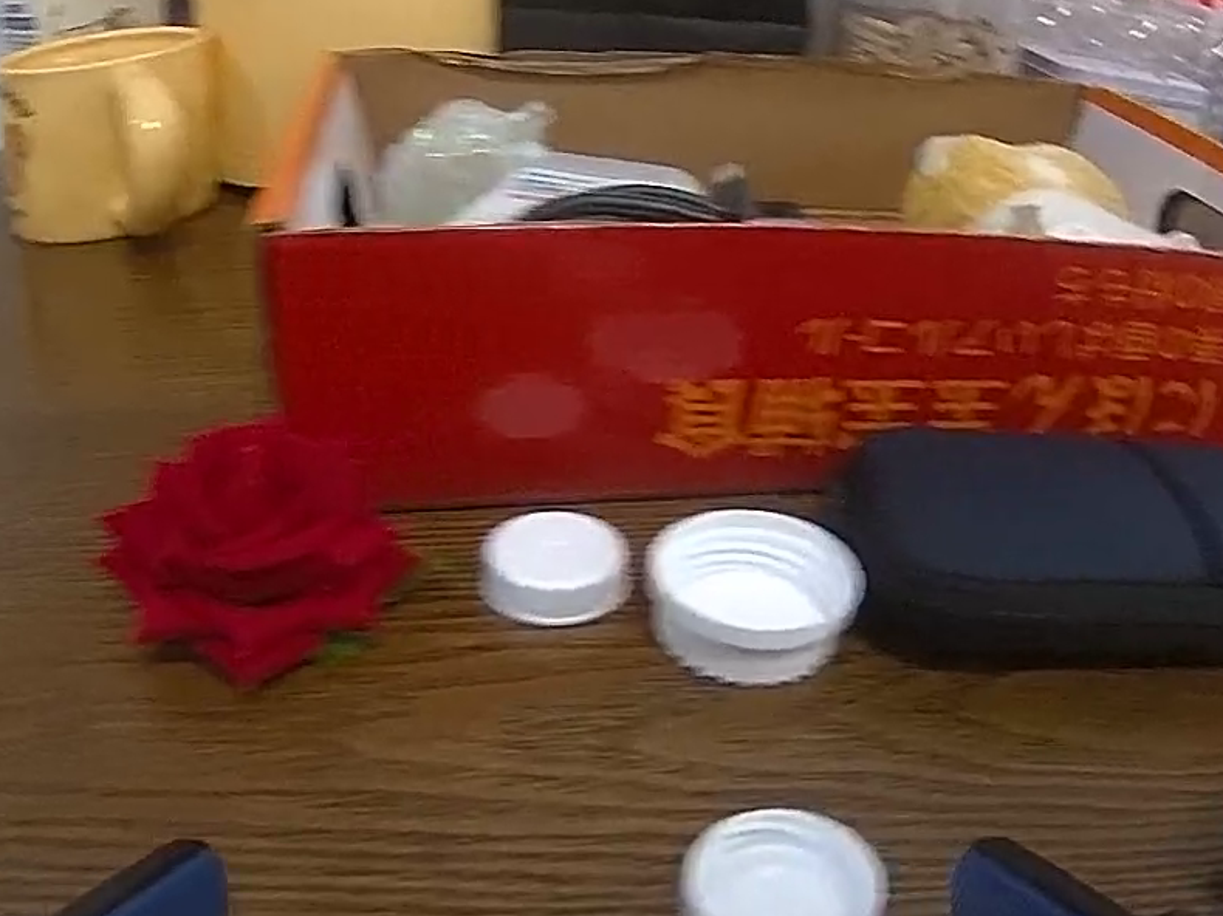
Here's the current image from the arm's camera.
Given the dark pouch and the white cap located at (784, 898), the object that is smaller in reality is the white cap.
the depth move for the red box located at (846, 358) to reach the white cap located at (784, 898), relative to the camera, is closer
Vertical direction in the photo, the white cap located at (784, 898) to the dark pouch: up.
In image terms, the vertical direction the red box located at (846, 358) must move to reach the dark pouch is down.
